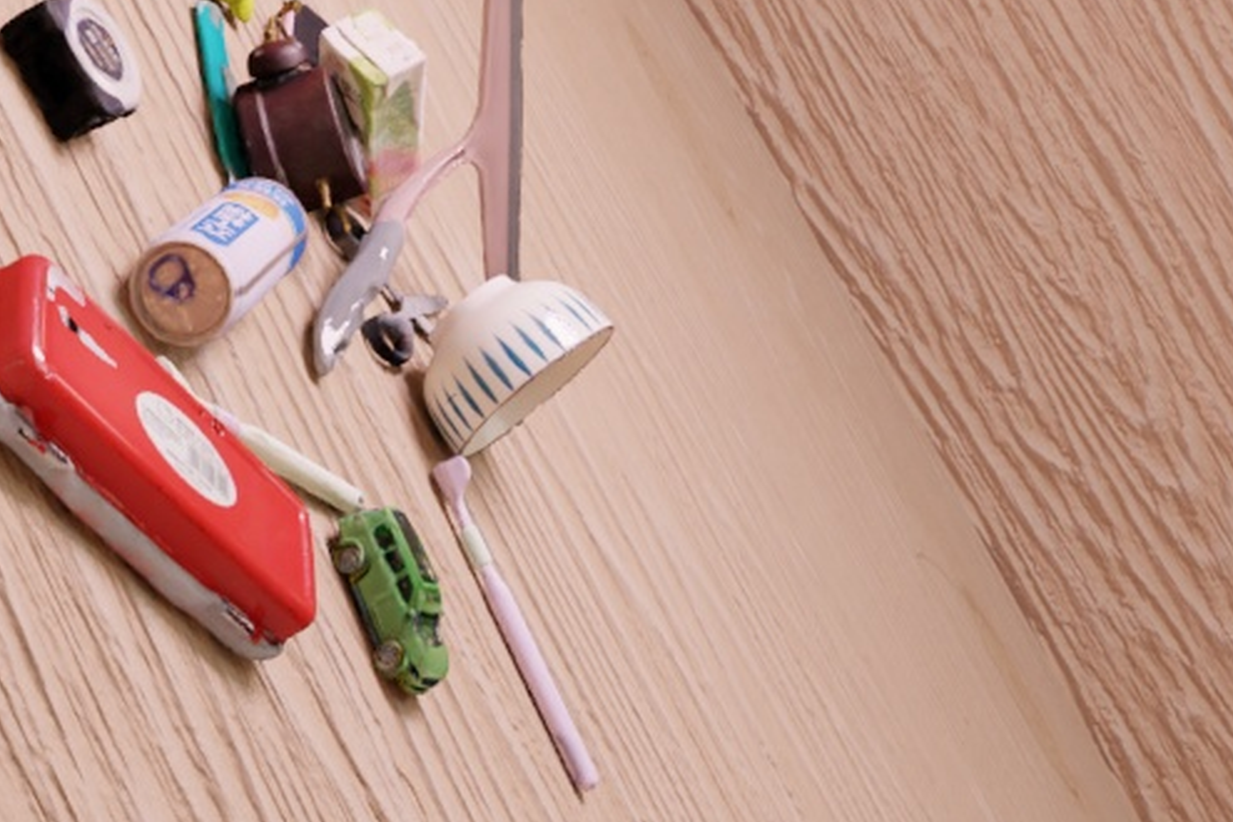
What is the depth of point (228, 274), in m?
1.05
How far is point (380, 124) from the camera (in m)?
1.29
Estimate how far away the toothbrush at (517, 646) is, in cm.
123.8
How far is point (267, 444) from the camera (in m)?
1.05
